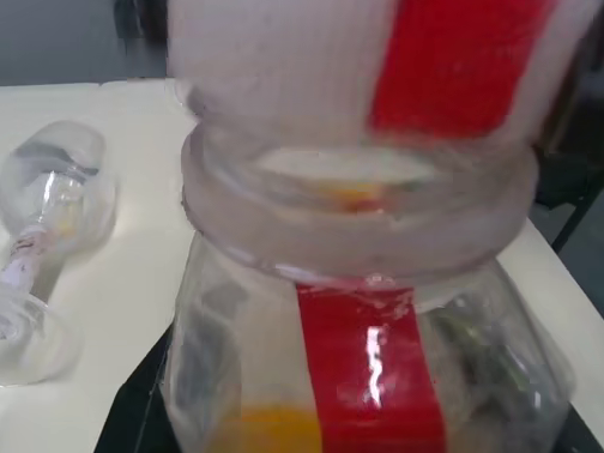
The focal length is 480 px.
The distance between the camera and pixel (7, 204) comes out to 28.7cm.
Of pixel (142, 434) and pixel (77, 373), the one in front from the camera's view is pixel (142, 434).
The camera is separated from pixel (596, 358) by 26.9cm.
Taking pixel (22, 252) as the reference, pixel (115, 251) is farther away by 7.0cm.
The distance between the camera and pixel (70, 285) comes out to 28.9cm.
The distance of pixel (22, 252) from pixel (7, 204) is about 6.0cm.
The distance of pixel (596, 358) from pixel (142, 434) is about 28.5cm.
Straight-line distance, pixel (115, 251) to pixel (70, 285): 3.9cm.
